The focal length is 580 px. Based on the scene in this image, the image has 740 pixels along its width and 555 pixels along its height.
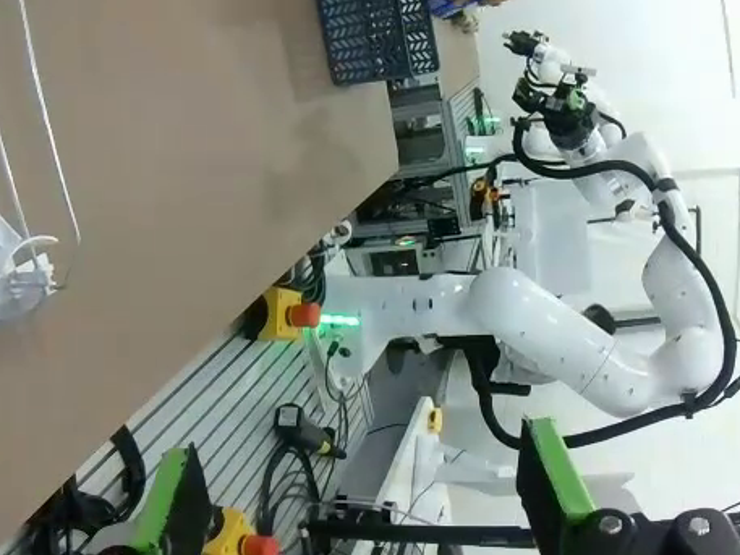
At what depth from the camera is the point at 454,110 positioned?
2761 mm

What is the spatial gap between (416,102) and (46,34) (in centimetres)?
258.0

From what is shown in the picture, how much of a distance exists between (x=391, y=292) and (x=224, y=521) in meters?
0.49

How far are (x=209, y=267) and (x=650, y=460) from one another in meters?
3.48

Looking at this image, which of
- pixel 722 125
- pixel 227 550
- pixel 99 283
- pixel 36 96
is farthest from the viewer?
pixel 722 125

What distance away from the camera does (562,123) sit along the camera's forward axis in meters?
0.96

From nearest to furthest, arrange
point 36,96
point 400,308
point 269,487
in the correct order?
point 36,96 < point 269,487 < point 400,308

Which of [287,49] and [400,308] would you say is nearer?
[287,49]

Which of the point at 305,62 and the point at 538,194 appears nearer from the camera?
the point at 305,62

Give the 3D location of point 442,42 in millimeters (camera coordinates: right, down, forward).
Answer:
(351, -1113, 2615)

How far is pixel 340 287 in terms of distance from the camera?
106.6 centimetres

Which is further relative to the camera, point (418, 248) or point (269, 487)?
point (418, 248)

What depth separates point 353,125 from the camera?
0.95 metres

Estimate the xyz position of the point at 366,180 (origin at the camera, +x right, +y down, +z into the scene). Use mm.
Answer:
(-5, -168, 999)

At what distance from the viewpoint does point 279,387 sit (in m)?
0.95

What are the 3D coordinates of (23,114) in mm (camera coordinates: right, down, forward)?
(-239, -114, 346)

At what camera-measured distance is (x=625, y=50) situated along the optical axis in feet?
13.45

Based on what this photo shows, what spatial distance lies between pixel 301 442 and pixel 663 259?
70.9 centimetres

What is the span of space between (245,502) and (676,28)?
15.213 ft

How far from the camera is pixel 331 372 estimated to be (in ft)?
3.53

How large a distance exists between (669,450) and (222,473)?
11.007ft

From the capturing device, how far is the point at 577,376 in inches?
35.43

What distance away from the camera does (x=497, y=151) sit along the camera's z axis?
2926 millimetres
